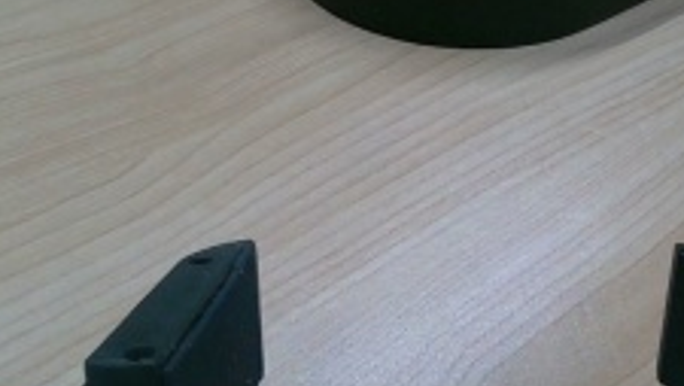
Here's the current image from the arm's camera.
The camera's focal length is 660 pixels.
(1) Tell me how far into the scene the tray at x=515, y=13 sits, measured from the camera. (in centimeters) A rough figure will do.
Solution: 24 cm.
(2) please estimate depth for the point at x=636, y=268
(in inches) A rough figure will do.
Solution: 7 in.
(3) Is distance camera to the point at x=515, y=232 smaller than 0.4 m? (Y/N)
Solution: Y.
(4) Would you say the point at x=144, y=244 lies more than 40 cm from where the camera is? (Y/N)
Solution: N.
